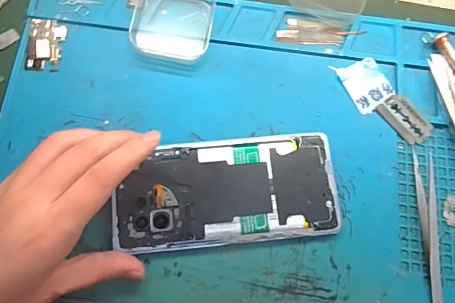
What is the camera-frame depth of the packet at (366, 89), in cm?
30.1
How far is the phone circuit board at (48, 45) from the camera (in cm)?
29.9
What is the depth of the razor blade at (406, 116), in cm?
29.3
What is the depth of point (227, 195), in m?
0.27
